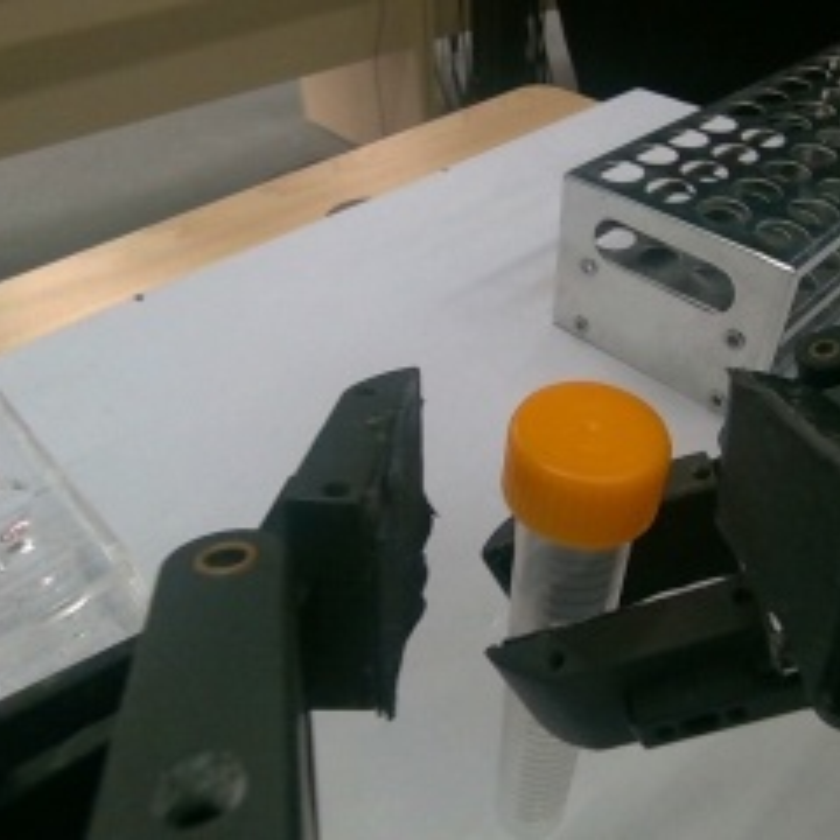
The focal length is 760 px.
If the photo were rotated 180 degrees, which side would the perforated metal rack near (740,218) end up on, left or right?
Left
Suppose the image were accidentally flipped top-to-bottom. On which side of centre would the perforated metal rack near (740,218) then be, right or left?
Right
